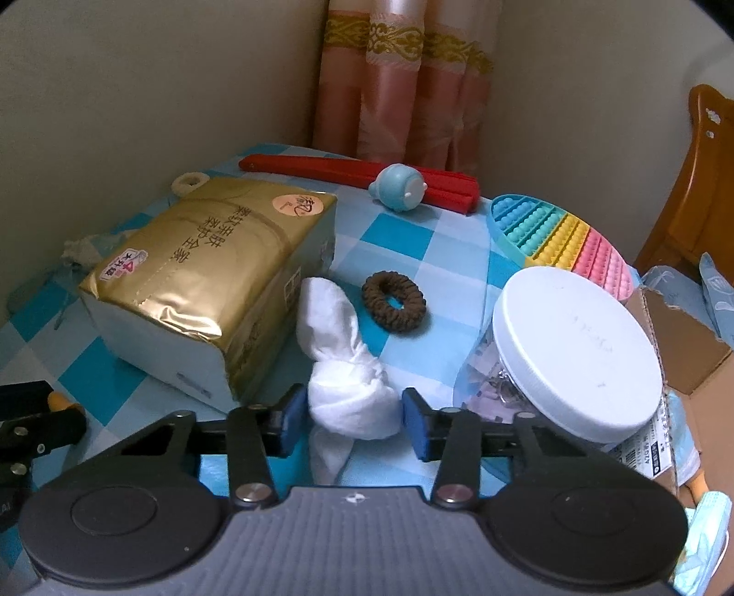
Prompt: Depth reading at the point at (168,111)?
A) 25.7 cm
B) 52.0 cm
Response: A

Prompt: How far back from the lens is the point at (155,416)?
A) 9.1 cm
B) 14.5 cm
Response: B

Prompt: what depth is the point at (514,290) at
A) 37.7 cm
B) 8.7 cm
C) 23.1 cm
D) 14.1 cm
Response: D

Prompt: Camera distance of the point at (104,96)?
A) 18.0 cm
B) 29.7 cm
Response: A

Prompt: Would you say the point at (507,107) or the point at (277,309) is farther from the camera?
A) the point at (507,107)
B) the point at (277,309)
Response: A

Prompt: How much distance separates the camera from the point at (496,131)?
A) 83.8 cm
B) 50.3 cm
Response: A

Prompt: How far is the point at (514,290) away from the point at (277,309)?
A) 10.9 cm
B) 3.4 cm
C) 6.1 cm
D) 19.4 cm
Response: A

